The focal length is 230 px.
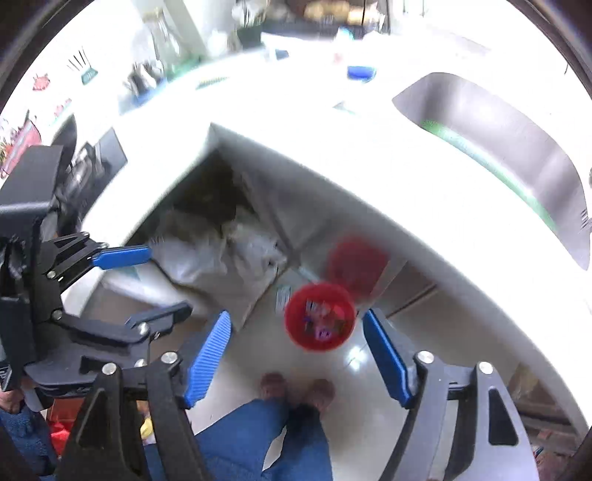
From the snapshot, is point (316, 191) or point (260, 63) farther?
point (260, 63)

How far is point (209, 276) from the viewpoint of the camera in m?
0.60

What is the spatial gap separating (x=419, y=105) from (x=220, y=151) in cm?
34.6

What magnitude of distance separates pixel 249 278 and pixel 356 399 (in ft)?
2.19

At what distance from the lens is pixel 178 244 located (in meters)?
0.51

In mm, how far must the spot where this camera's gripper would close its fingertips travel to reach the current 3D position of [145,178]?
318

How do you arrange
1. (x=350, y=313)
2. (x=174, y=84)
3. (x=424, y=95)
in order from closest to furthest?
(x=424, y=95) < (x=174, y=84) < (x=350, y=313)

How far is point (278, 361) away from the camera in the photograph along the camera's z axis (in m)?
0.87

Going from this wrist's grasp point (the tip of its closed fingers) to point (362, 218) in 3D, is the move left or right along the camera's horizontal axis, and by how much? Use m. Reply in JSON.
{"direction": "right", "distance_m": 0.057}

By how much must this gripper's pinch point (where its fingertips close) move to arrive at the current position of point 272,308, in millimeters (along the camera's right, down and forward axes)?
(-109, 211, 820)

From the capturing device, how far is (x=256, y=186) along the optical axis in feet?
1.37

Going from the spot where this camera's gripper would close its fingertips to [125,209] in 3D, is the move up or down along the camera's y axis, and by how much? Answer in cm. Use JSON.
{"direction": "up", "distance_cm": 10.1}

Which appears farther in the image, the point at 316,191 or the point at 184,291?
the point at 184,291

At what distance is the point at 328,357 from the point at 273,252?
484mm

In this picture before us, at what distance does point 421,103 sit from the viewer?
0.28m

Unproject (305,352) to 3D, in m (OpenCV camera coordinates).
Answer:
(0.032, 0.418, 0.867)

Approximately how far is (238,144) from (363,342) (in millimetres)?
842

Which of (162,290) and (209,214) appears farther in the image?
(209,214)

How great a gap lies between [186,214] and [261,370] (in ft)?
2.33

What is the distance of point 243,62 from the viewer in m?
0.36

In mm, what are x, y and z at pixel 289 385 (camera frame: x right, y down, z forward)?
(-31, 567, 829)

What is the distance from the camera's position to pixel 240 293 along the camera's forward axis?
2.734ft

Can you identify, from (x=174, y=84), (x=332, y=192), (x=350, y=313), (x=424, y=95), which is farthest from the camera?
(x=350, y=313)

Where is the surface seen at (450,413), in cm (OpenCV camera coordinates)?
(68.1, 72.2, 62.2)

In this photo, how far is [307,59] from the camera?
12.00 inches

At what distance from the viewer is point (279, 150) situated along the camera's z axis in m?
0.22

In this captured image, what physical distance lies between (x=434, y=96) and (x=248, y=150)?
377 millimetres
